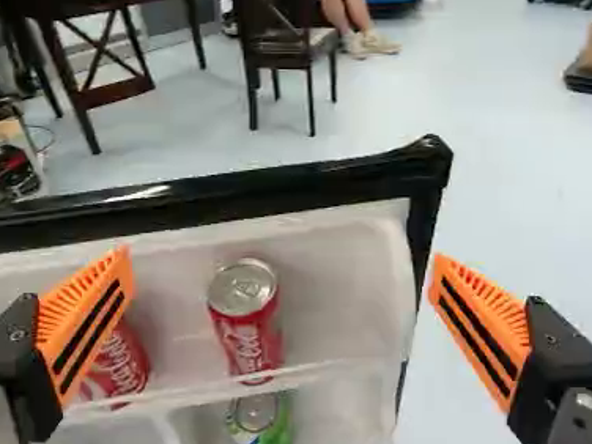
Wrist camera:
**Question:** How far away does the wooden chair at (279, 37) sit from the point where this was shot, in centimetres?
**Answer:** about 176 centimetres

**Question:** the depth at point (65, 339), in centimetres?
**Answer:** about 13 centimetres

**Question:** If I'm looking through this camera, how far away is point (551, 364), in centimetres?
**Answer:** about 11 centimetres

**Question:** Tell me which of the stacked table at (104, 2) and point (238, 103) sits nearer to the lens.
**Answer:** the stacked table at (104, 2)

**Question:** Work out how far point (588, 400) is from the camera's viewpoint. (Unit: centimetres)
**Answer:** about 11 centimetres

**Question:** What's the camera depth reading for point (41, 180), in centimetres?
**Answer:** about 148 centimetres

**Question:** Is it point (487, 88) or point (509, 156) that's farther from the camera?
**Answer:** point (487, 88)

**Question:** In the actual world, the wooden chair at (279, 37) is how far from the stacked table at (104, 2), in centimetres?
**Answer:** about 82 centimetres

